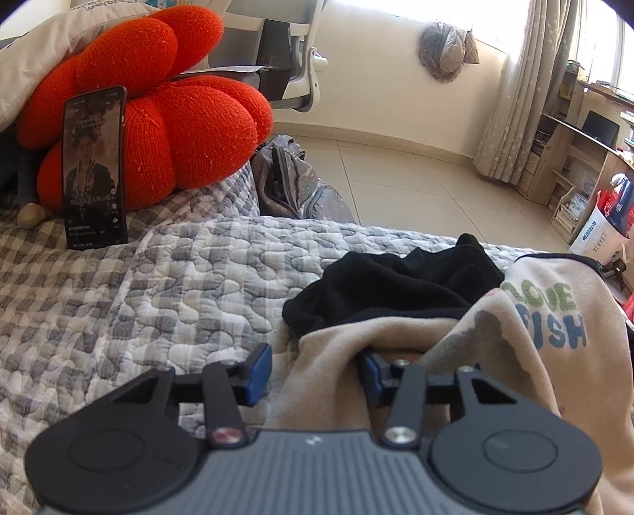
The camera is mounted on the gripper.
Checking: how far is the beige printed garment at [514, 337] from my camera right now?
0.118 m

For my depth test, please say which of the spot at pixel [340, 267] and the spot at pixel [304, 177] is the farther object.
the spot at pixel [304, 177]

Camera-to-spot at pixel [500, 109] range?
1.518 m

